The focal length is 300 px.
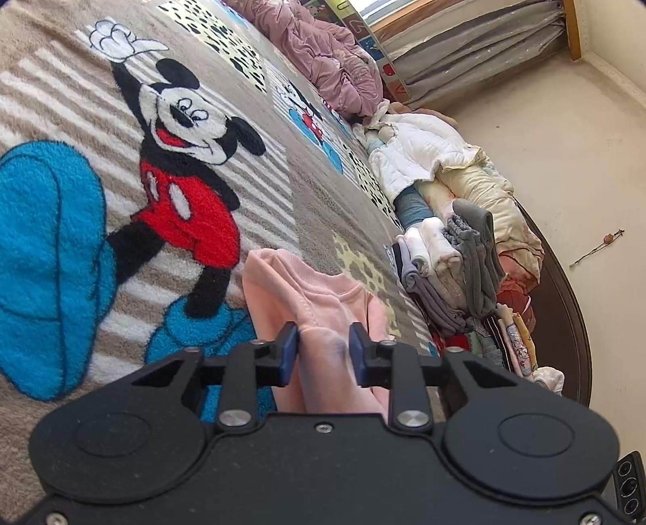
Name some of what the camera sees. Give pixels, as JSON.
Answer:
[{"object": "pink garment", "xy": [311, 291]}]

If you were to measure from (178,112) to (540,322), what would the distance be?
4.643 ft

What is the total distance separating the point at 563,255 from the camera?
114.4 centimetres

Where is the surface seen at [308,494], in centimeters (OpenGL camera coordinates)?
(-0.3, -4.0, -4.0)

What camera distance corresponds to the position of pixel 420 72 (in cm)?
149.4

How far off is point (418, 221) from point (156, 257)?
2.908 ft

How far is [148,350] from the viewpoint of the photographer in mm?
113

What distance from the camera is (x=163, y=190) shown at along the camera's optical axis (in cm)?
16.8

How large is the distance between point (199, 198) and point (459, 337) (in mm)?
678

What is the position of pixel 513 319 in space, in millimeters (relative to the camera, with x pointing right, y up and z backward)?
(459, -143, -617)

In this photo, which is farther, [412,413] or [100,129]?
[100,129]

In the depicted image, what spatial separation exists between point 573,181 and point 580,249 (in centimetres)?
39.8

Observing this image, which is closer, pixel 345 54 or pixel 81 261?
pixel 81 261

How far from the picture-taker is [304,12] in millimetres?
1036

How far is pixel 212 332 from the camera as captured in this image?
0.497 feet

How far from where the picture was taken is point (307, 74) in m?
1.085

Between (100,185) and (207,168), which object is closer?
(100,185)

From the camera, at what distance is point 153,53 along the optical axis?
22.4 cm
